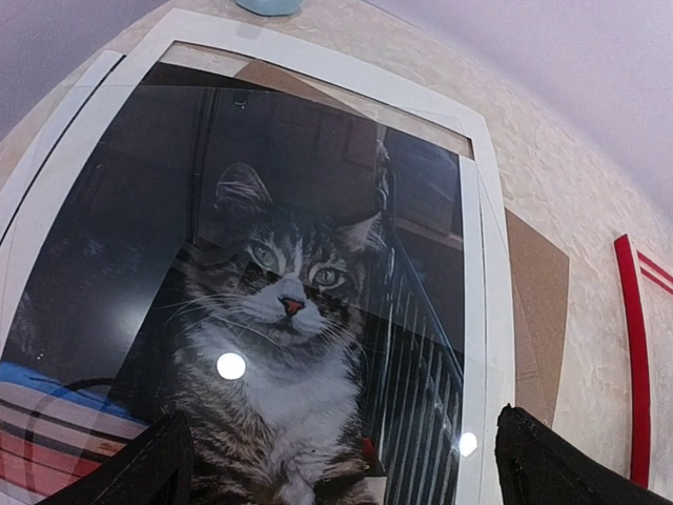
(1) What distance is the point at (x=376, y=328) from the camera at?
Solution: Roughly 19.1 cm from the viewpoint.
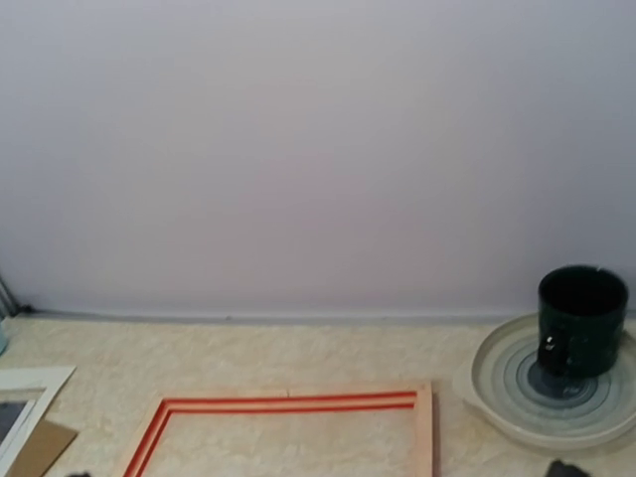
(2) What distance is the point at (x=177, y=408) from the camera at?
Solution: Roughly 58.7 cm from the viewpoint.
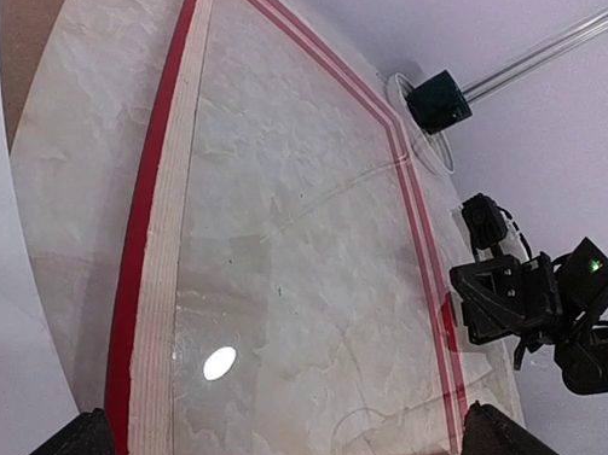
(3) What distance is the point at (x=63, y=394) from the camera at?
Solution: Roughly 11.7 cm from the viewpoint.
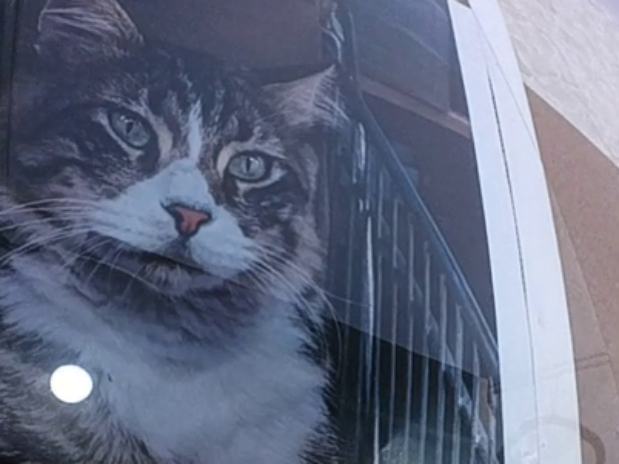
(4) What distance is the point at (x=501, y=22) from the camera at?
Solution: Roughly 26.7 cm from the viewpoint.
